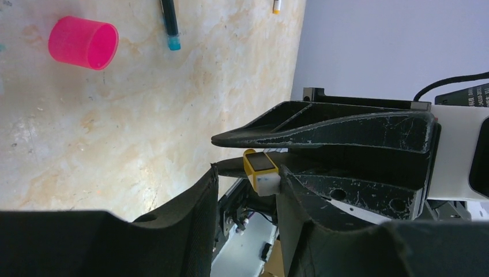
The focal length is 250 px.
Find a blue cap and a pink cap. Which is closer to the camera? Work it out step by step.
Blue cap: at (173, 40), depth ≈ 20.7 cm
Pink cap: at (83, 38), depth ≈ 12.4 cm
Comparison: 12.4 < 20.7
Answer: pink cap
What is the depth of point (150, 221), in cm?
7.0
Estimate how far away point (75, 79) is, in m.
0.15
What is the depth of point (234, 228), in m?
0.51
